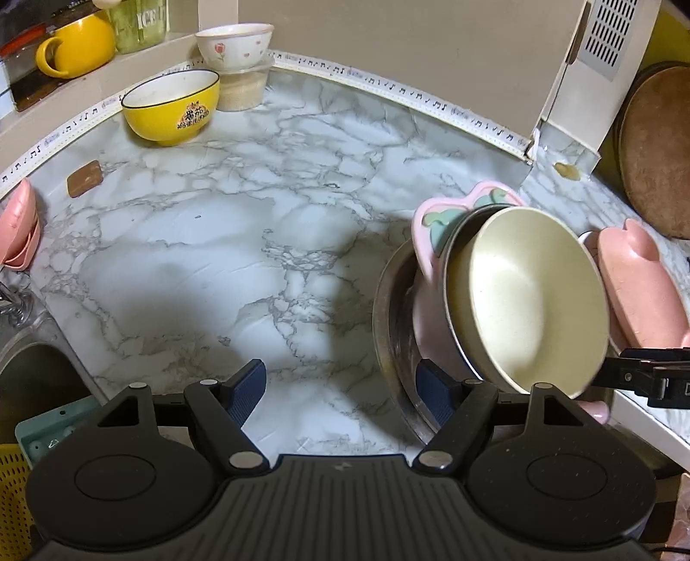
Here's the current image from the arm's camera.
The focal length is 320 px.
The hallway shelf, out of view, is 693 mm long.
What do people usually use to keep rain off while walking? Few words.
An umbrella or raincoat

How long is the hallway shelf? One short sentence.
The hallway shelf is 693 mm long.

What distance is the marble-patterned tabletop located at (216, 242) from the camera at? (Unit: cm) Just the number.
25.7

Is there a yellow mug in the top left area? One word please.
Yes

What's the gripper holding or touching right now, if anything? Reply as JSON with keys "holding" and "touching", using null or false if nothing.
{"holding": null, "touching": false}

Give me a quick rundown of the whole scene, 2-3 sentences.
It's a kitchen counter with a grey-and-white marble pattern and a strip of music-note trim along the back edge. Bowls and cups sit along the back, a stack of nested bowls or basins leans on its side on the right, and there's a sink at the lower left. Black gripper hardware fills the bottom of the frame.

How far does the surface at (92, 361) lie from the point of view of this shot? (Unit: cm) Just the number.
18.3

